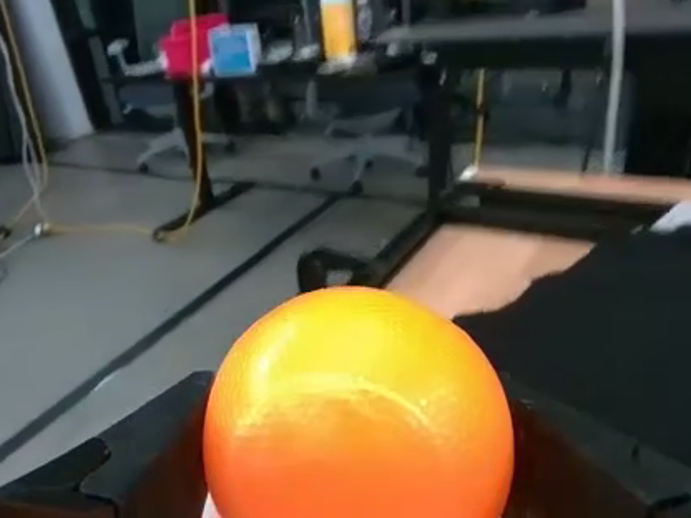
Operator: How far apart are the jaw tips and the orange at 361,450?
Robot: 3.6 centimeters
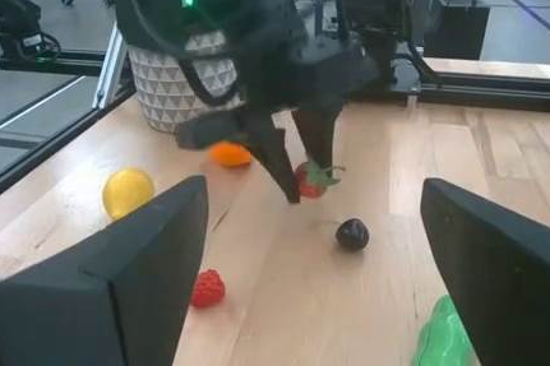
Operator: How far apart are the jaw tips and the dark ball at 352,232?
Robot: 23.0 centimeters
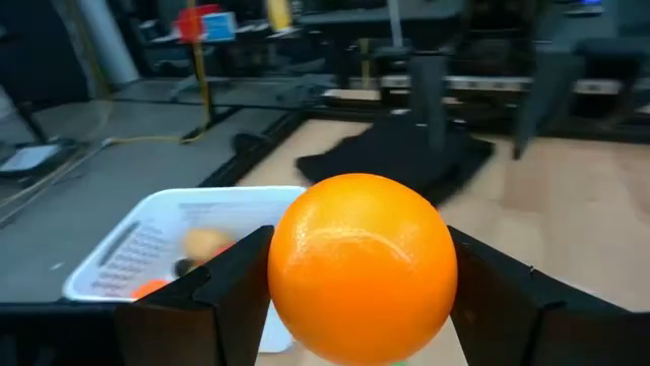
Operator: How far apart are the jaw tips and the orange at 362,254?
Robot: 3.6 centimeters
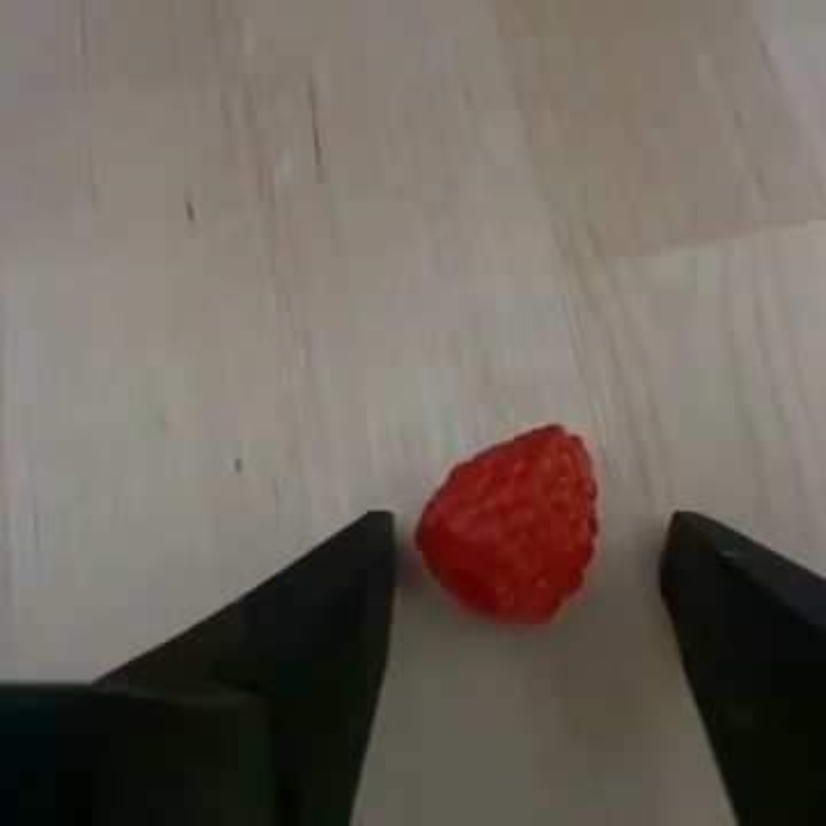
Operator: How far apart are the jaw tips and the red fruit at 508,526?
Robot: 1.8 centimeters
